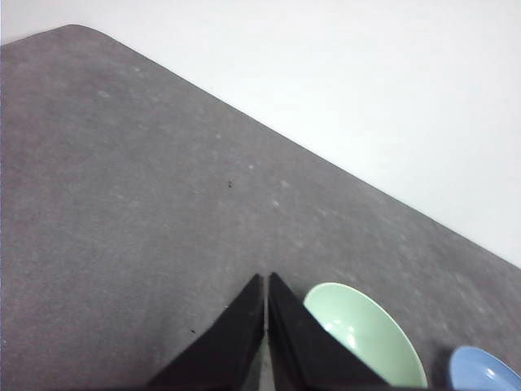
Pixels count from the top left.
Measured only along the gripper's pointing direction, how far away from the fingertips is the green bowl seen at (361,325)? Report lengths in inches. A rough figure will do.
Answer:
The green bowl seen at (361,325) is 8 in ahead.
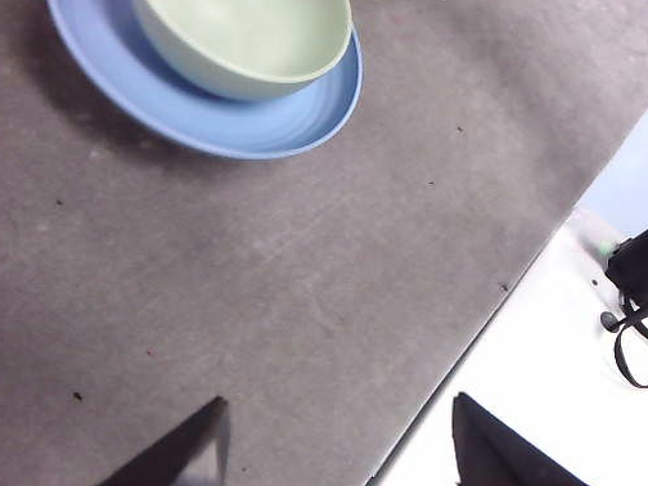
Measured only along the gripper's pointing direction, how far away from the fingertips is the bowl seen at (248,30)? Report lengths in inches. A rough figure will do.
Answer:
The bowl seen at (248,30) is 15 in ahead.
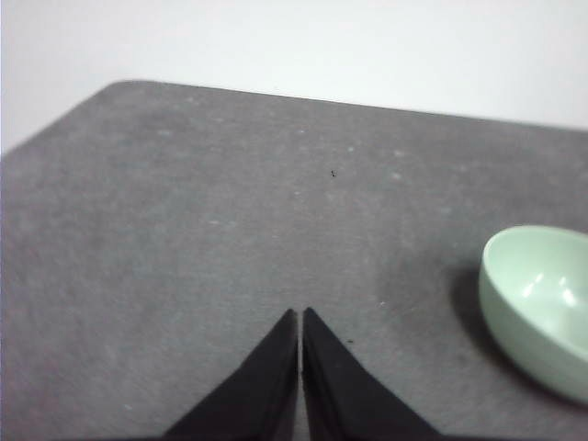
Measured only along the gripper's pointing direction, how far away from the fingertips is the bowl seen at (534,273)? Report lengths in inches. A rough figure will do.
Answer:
The bowl seen at (534,273) is 7 in ahead.
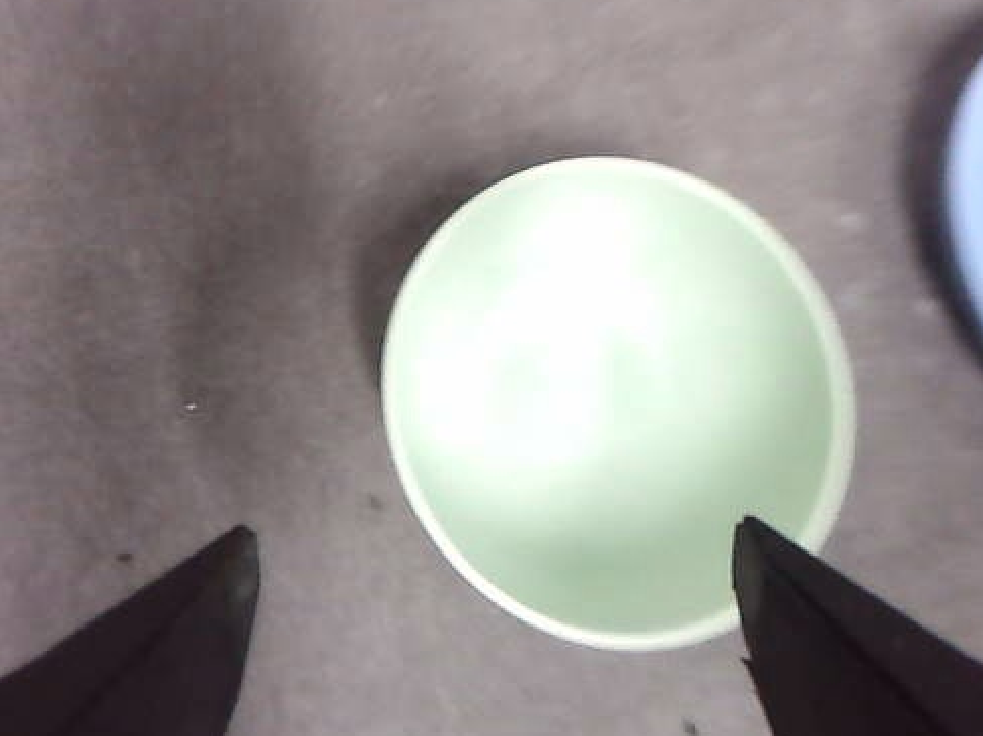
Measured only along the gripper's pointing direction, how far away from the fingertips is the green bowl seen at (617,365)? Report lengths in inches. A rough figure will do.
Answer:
The green bowl seen at (617,365) is 7 in ahead.
